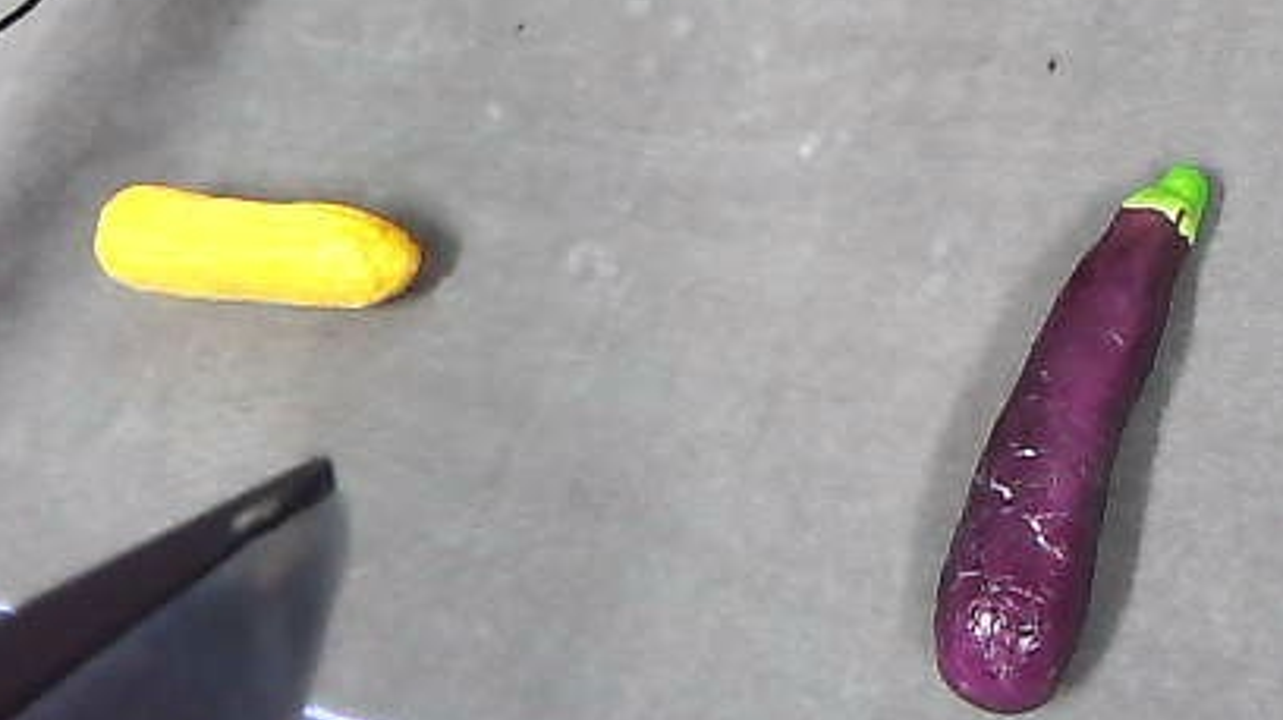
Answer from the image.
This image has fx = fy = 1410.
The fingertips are 26.5 cm off the tabletop.
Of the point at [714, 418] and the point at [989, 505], the point at [989, 505] is higher.
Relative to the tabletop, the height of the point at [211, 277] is 2.5 cm.
